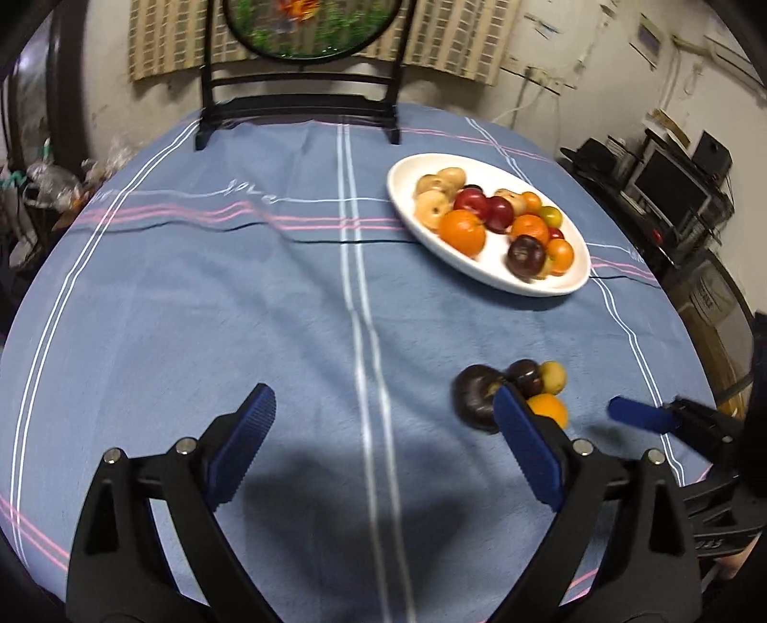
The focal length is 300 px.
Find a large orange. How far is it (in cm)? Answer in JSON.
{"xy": [461, 228], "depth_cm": 24.2}
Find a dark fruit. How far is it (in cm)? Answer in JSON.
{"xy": [526, 258], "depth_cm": 25.6}
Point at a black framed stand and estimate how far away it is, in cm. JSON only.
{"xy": [382, 111], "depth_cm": 46.0}
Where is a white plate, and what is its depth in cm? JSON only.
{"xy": [411, 167], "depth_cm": 33.4}
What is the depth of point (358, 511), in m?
0.134
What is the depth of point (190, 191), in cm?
27.8
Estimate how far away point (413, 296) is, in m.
0.243
